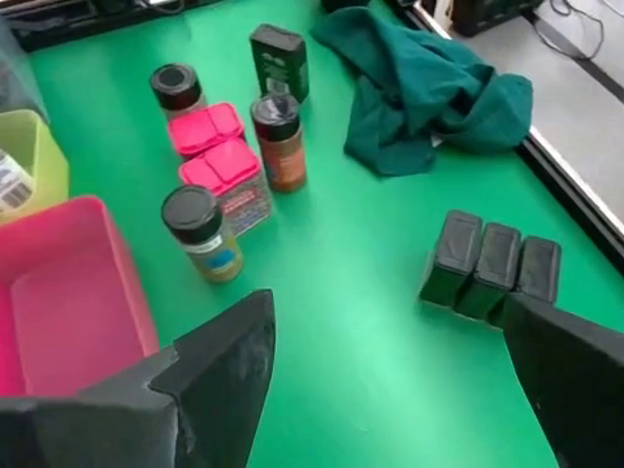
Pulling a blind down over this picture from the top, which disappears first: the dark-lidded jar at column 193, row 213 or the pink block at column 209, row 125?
The pink block
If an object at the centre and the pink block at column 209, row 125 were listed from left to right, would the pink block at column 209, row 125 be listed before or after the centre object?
Before
